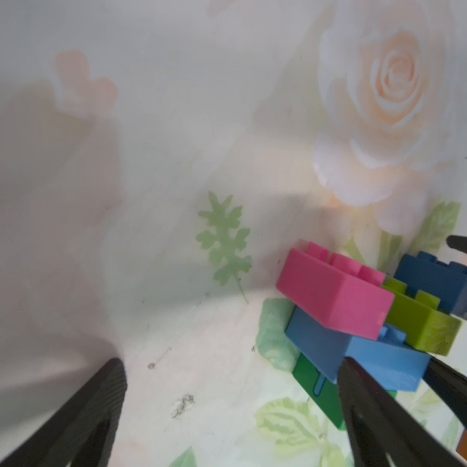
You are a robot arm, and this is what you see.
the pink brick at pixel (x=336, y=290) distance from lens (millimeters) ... 98
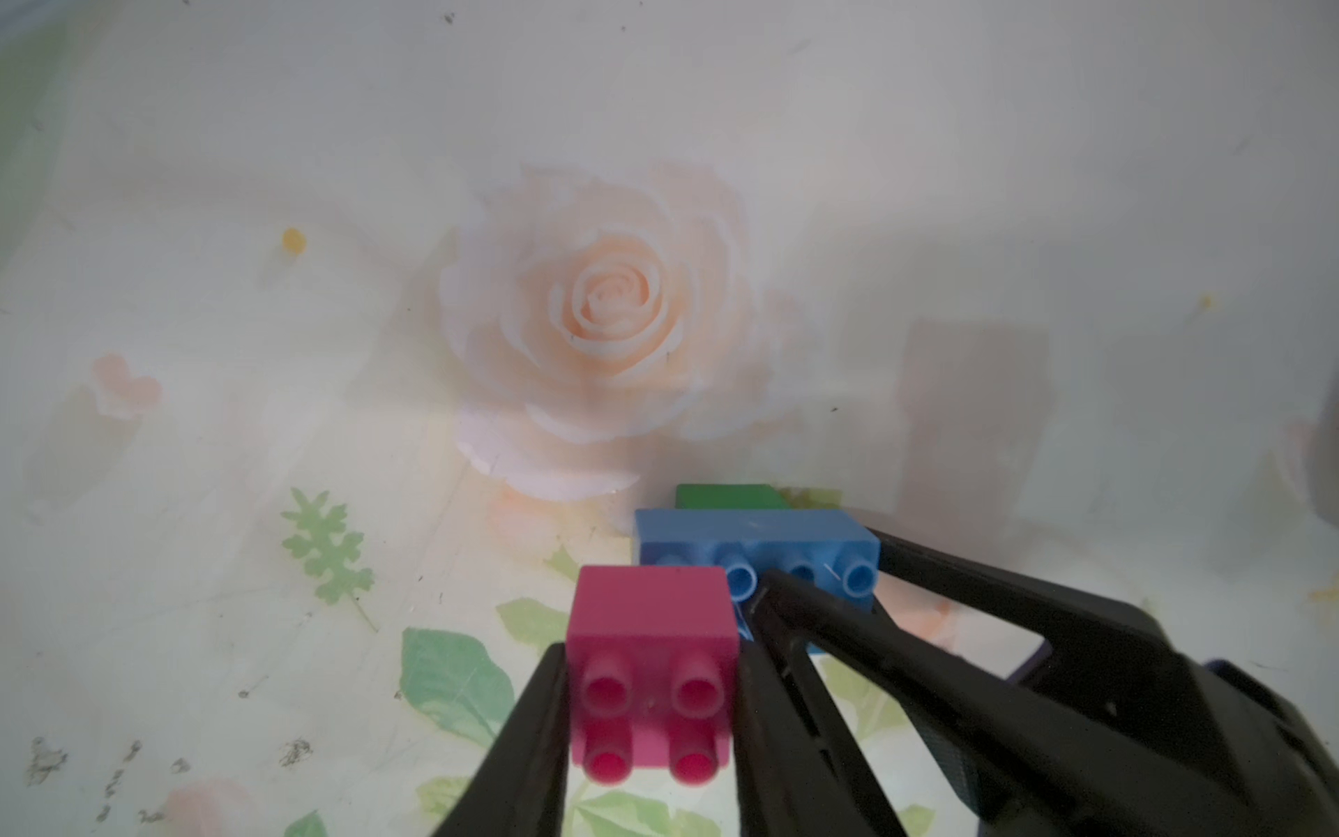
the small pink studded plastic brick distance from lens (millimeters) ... 84
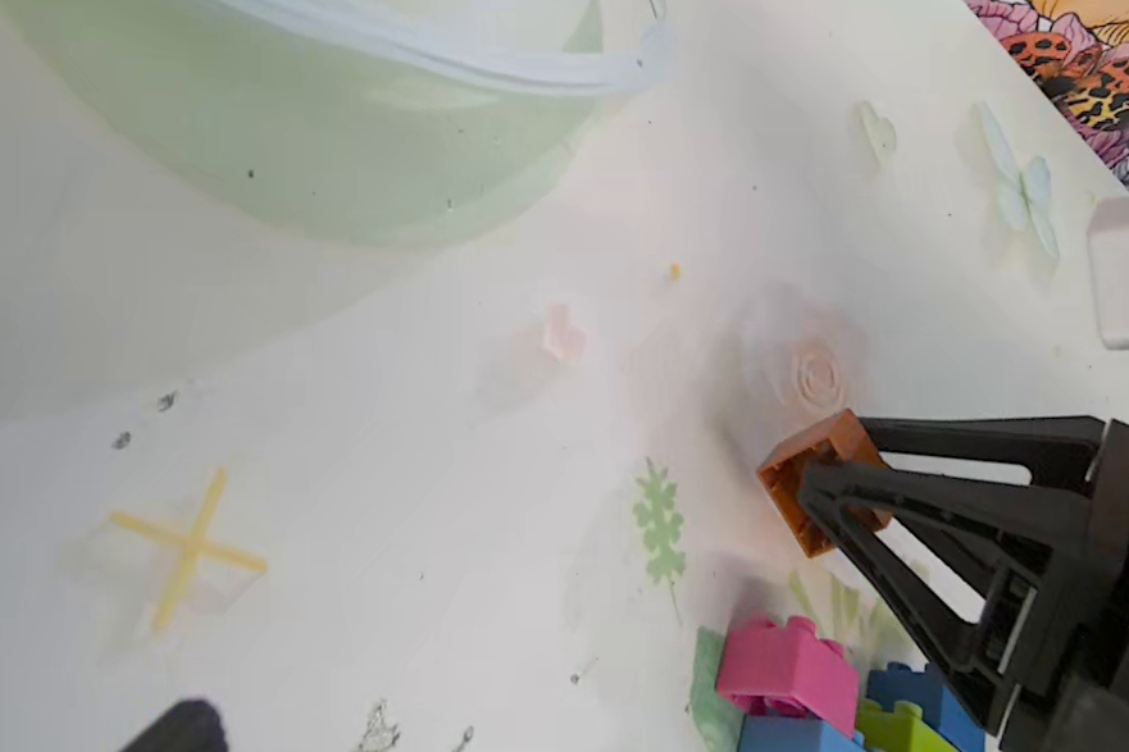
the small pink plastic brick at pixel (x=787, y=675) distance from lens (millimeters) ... 261
